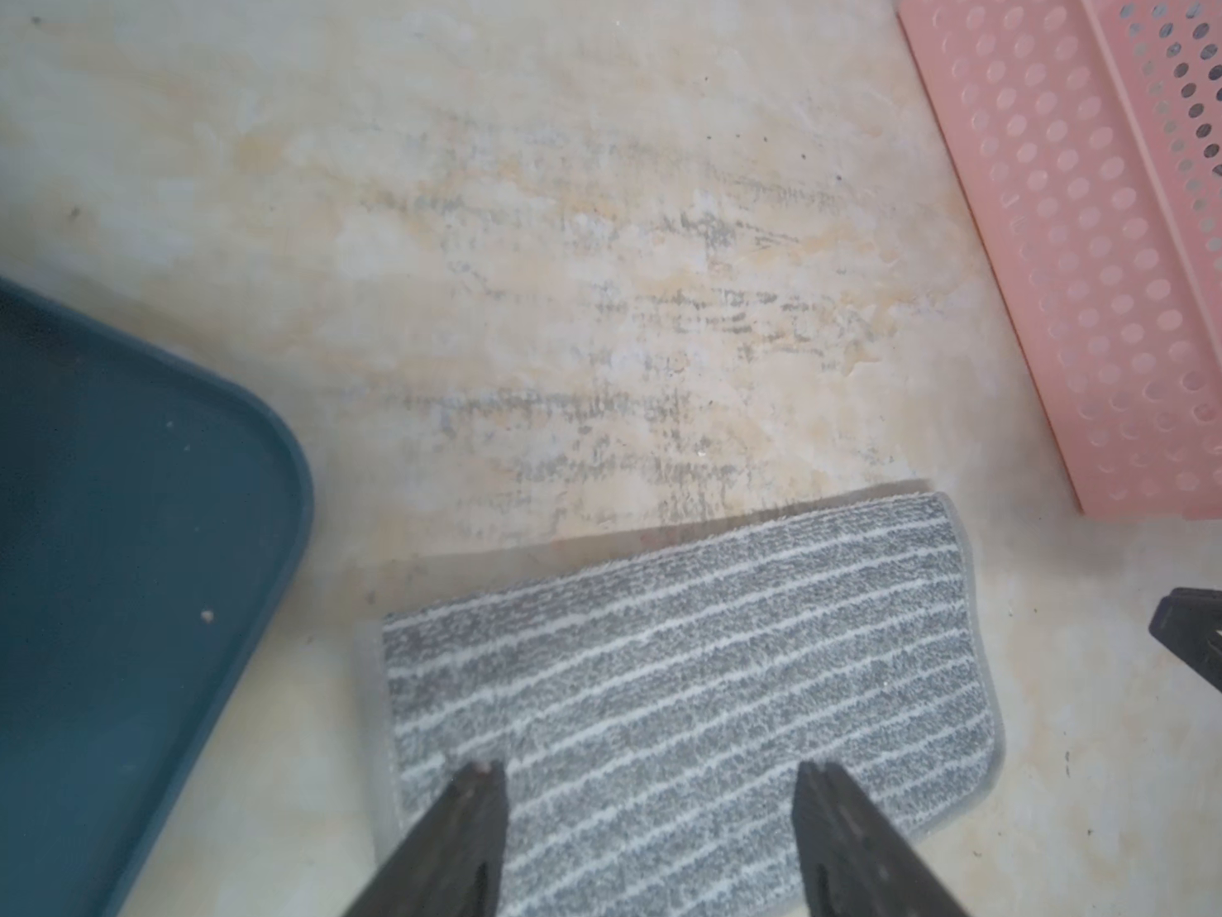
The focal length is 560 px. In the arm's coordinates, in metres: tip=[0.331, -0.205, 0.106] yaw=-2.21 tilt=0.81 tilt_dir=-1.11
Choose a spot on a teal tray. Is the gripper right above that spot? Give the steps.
Teal tray: at (80, 539)
Where the gripper would land: (505, 684)
Gap right in the picture ≈ -0.109 m
Gap up in the picture ≈ 0.040 m
Picture right, in the arm's axes = (cos(yaw), sin(yaw)) = (cos(-2.21), sin(-2.21)) = (-0.597, -0.803)
Picture up, in the arm's axes = (-sin(yaw), cos(yaw)) = (0.803, -0.597)
Move = gap right × picture right + gap up × picture up = -0.109 × (-0.597, -0.803) + 0.040 × (0.803, -0.597) = (0.097, 0.064) m
New position = tip + move = (0.331, -0.205) + (0.097, 0.064) = (0.428, -0.141) m
Distance to move = √(0.097² + 0.064²) = 0.116 m
Lined up (within 0.02 m)? 0.116 ≥ 0.02, so no
